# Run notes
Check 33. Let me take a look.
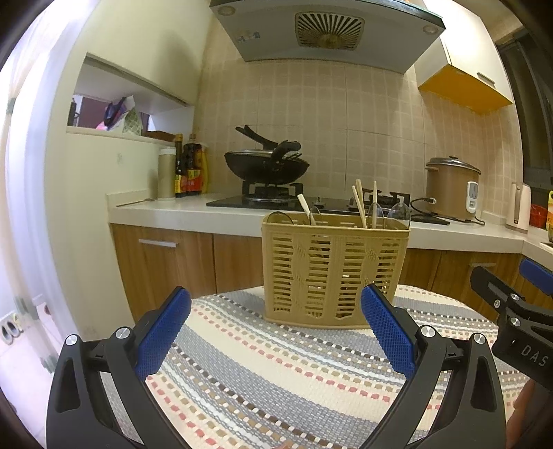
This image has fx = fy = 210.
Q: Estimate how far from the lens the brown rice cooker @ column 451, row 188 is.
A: 61 cm
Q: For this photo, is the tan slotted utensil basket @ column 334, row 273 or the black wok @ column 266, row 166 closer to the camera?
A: The tan slotted utensil basket
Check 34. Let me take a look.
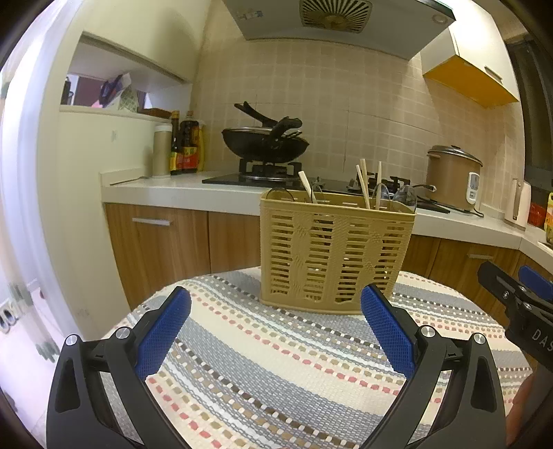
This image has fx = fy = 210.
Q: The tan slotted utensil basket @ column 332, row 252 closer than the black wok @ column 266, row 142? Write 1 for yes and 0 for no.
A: 1
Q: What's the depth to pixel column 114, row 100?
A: 56 cm
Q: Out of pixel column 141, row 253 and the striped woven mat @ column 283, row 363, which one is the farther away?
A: Pixel column 141, row 253
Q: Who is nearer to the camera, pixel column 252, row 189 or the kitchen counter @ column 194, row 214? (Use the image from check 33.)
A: The kitchen counter @ column 194, row 214
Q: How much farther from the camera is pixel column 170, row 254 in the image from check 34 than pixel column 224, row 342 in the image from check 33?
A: 30 cm
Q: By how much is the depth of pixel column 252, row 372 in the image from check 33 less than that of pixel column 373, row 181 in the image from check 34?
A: 50 cm
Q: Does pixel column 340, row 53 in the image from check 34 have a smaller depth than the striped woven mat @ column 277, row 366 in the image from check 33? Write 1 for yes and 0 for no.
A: 0
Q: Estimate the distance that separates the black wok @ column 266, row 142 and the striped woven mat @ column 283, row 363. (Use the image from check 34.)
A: 56 cm
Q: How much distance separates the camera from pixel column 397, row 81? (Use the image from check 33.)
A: 80 cm
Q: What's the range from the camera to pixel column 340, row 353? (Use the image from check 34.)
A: 20 cm
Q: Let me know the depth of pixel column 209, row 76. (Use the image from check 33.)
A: 94 cm
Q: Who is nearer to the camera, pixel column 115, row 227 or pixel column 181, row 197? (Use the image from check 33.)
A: Pixel column 115, row 227
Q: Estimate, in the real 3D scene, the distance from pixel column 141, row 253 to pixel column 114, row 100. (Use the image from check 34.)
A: 65 cm
